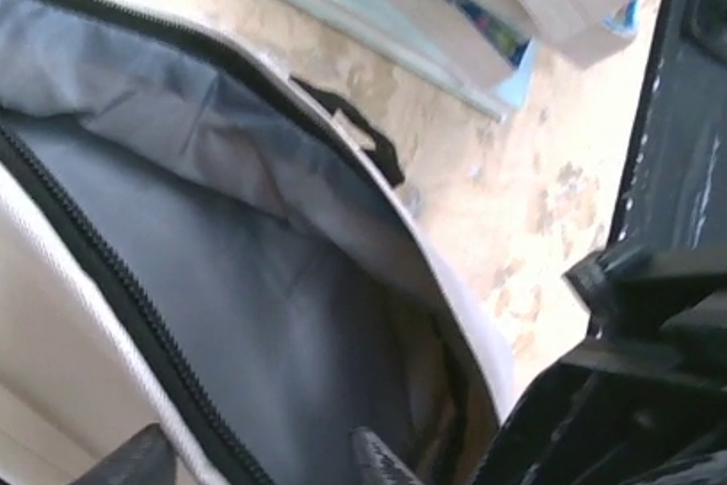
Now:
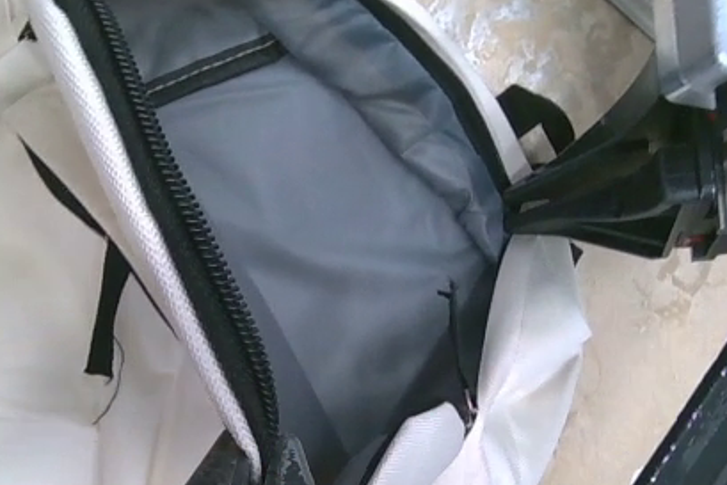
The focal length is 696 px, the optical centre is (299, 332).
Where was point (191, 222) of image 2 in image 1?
moved
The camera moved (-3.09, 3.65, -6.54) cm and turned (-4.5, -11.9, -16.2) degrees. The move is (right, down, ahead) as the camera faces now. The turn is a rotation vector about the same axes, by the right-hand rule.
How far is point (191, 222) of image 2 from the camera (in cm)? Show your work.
Match in image 1: it moved, so can't triangulate
Estimated depth ≈ 11.9 cm
